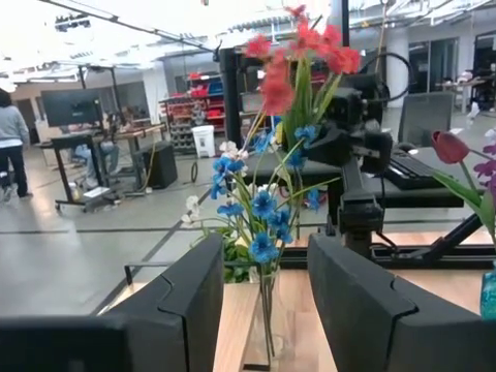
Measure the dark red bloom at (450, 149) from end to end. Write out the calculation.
Physical size ≈ 4.7 cm
Edge pixels: (433, 134), (462, 160)
Apparent size = √((462 - 433)² + (160 - 134)²) = 39 px
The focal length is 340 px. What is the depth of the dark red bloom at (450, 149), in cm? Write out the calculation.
Depth = focal length × physical size / apparent size = 340 × 4.7 / 39 = 41.0 cm
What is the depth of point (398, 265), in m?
0.72
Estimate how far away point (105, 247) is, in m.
3.07
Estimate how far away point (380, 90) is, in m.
0.56
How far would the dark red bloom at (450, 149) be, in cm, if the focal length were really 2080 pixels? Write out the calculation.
Depth = focal length × physical size / apparent size = 2080 × 4.7 / 39 = 250.7 cm
